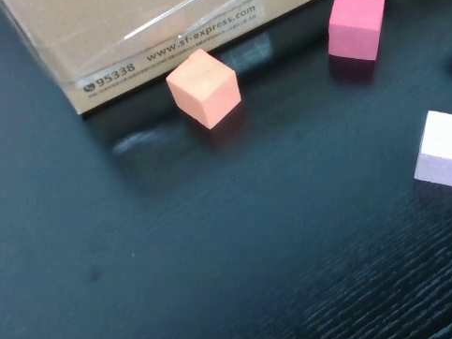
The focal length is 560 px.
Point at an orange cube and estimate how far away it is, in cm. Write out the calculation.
Position in the image: (202, 84)
Opposite edges: (181, 64), (229, 112)
Size in the image = sqrt((229 - 181)^2 + (112 - 64)^2) = 68 px
Physical size ≈ 5.0 cm
Depth = focal length * physical size / size in the image = 560 * 5.0 / 68 = 41.2 cm
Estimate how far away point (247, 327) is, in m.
0.354
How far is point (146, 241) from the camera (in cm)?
38.8
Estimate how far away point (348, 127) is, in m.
0.426
